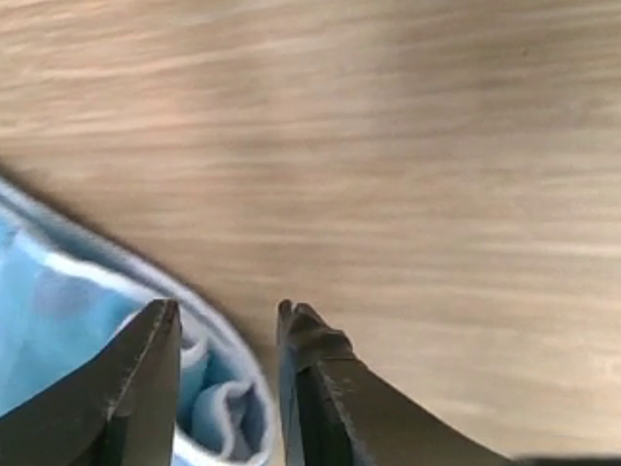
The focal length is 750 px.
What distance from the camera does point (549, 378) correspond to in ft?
0.65

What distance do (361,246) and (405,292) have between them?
17 mm

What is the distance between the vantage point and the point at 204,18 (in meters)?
0.18

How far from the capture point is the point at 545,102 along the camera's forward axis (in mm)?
159

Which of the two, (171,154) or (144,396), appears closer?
(144,396)

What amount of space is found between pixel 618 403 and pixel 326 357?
0.12 m

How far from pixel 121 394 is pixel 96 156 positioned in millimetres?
147

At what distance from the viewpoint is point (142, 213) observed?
0.753ft

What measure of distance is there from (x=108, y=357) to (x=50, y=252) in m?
0.15

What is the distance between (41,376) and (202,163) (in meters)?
0.12

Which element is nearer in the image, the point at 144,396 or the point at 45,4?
the point at 144,396

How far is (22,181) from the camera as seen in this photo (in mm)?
246

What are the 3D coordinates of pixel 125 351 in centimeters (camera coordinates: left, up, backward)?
(2.7, -1.7, -10.6)

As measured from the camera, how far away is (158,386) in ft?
0.34

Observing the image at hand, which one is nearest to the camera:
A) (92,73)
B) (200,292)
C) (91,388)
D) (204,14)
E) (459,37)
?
(91,388)

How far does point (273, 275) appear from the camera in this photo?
0.22 m

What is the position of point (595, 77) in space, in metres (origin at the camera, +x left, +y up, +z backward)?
(-0.056, 0.031, -0.152)

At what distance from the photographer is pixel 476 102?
16.5 centimetres

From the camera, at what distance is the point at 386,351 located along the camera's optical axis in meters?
0.22

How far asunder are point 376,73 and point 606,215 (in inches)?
2.30

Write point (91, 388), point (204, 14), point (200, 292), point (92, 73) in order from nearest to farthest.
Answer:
point (91, 388), point (204, 14), point (92, 73), point (200, 292)

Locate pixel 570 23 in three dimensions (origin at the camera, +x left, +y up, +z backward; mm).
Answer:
(-50, 40, -148)
